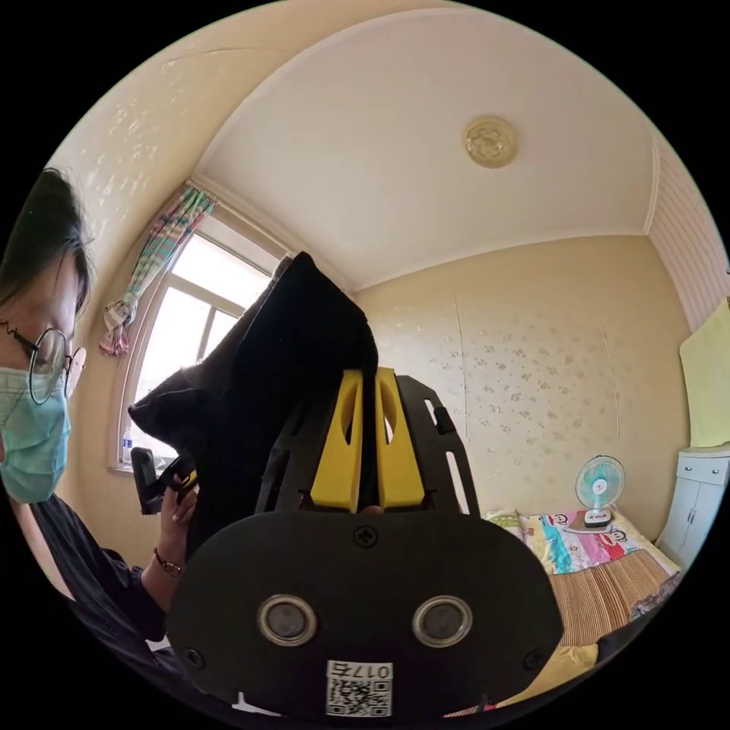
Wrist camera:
What depth does the camera see the spot at pixel (x=496, y=446) at? Measure in m. Round it. -> ~1.4 metres
How far does the camera sit from the spot at pixel (x=480, y=488)? Measure in m. Round it. -> ~1.4 metres
Identify the one closer to the camera: the spot at pixel (x=442, y=304) or the spot at pixel (x=493, y=363). -> the spot at pixel (x=493, y=363)
What's the range from the camera to the spot at pixel (x=368, y=308)? Measure in m. Round it. -> ~2.4 metres
Looking at this photo, is the spot at pixel (x=494, y=315) or the spot at pixel (x=537, y=497) farther from where the picture was taken? -> the spot at pixel (x=494, y=315)
So how far is the spot at pixel (x=480, y=488) from the spot at pixel (x=494, y=315)? Measure in m. Round it. -> ~1.4 metres
